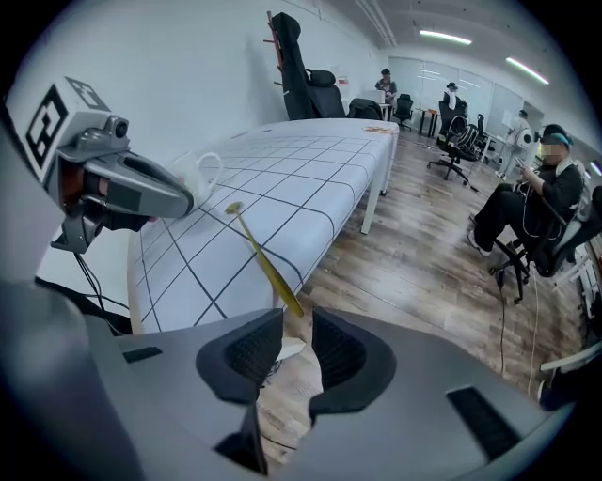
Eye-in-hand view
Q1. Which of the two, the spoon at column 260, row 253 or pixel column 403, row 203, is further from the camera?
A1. Pixel column 403, row 203 is deeper.

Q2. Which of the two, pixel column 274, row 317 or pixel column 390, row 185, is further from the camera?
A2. Pixel column 390, row 185 is deeper.

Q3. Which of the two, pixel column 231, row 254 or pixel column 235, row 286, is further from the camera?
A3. Pixel column 231, row 254 is deeper.

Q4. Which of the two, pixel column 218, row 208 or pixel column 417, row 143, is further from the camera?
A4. Pixel column 417, row 143 is deeper.

